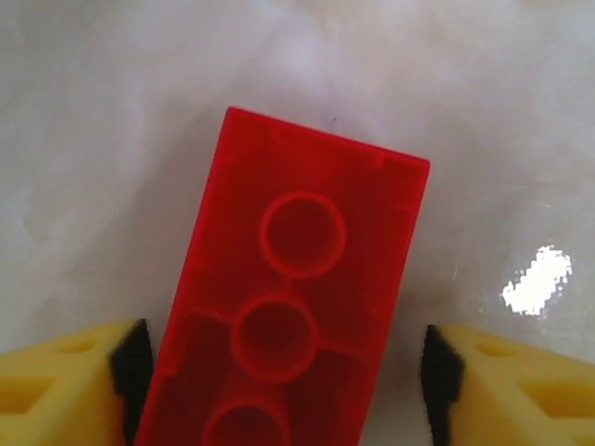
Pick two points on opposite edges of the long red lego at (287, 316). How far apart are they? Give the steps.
True span ≈ 3.1 cm
Edges: (179, 287), (383, 342)
Apparent span = √((383 − 179)² + (342 − 287)²) = 211 px
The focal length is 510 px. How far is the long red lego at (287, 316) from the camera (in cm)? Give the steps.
Distance = focal length × true span / apparent span = 510 × 3.1 / 211 = 7.5 cm
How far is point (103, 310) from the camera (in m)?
0.096
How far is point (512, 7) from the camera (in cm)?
10.1
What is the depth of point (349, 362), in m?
0.074
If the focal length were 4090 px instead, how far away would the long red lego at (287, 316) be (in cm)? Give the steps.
Distance = focal length × true span / apparent span = 4090 × 3.1 / 211 = 60.1 cm
